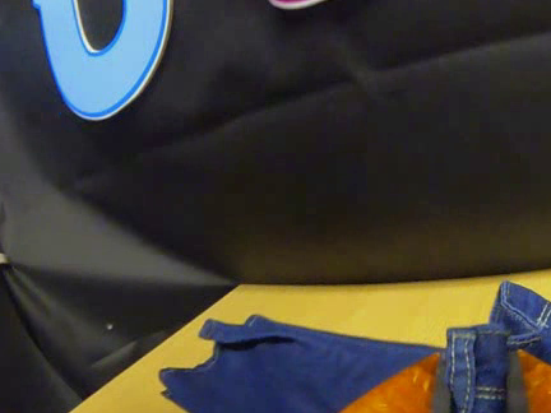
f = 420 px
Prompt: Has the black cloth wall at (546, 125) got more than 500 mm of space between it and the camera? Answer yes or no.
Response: No

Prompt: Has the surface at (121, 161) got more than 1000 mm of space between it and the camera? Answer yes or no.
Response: No

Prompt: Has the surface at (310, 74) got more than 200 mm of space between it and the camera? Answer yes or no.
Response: Yes

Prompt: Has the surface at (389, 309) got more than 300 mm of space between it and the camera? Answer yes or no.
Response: Yes

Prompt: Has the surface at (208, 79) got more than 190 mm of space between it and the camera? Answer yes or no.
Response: Yes

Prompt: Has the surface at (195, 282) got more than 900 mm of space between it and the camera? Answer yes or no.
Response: No

